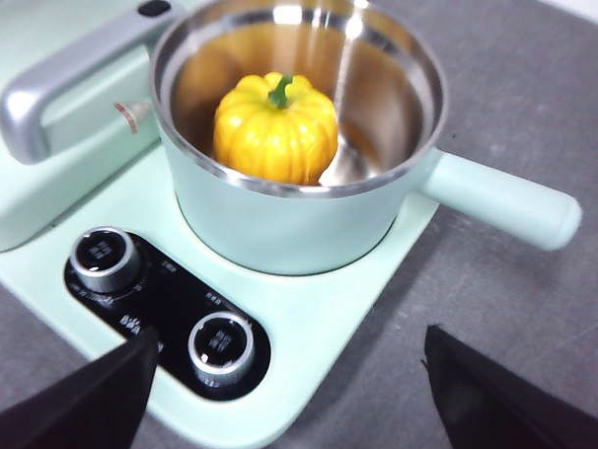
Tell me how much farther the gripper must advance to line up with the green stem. 17.4 centimetres
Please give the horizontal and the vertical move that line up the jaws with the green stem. Left 0.7 centimetres, up 5.5 centimetres
